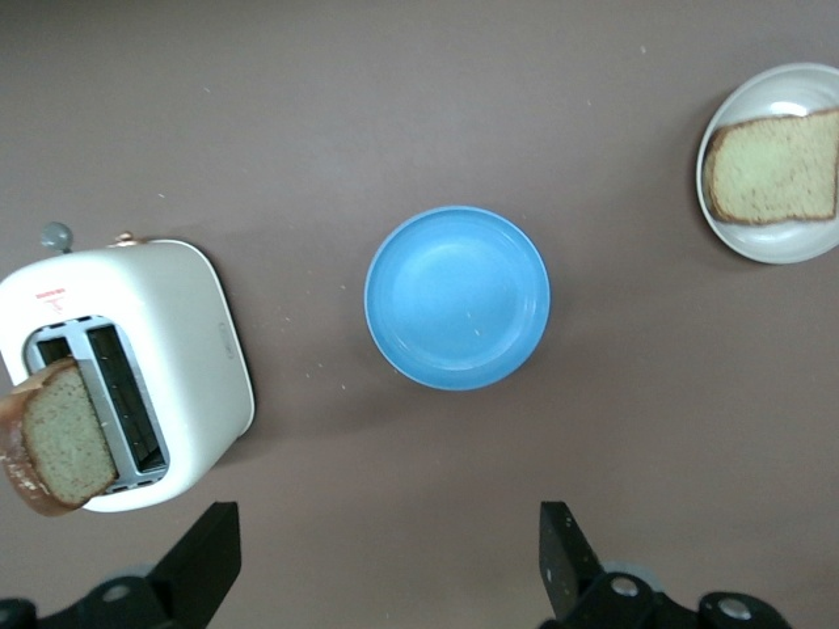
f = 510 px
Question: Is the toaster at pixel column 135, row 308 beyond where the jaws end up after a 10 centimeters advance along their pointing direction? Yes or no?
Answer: Yes

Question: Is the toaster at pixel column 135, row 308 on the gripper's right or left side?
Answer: Left

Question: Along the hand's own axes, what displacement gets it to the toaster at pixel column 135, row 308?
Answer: 22.1 centimeters to the left, then 5.0 centimeters up, then 24.5 centimeters forward

